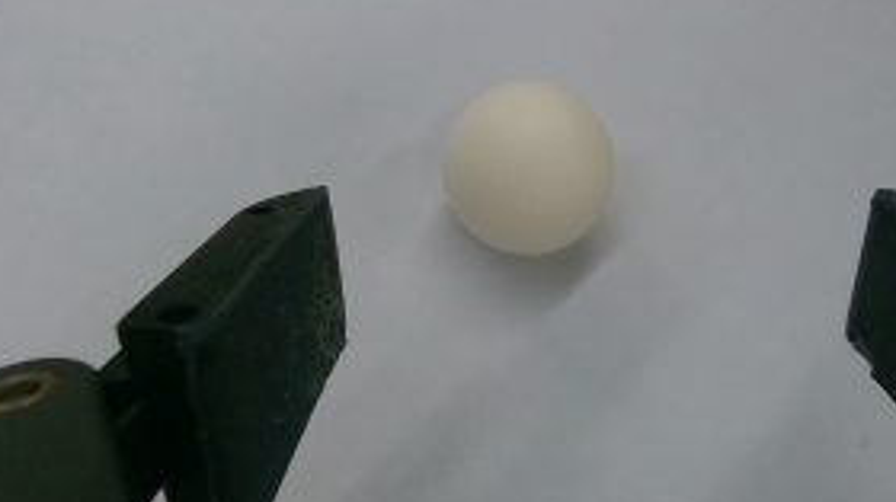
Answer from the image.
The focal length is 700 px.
Operator: is the ball thinner than 8.7 centimeters across
Yes or no?
Robot: yes
Operator: Along the viewing direction, how far away is the ball? Report lengths in cm. Just the number.
Robot: 14.6
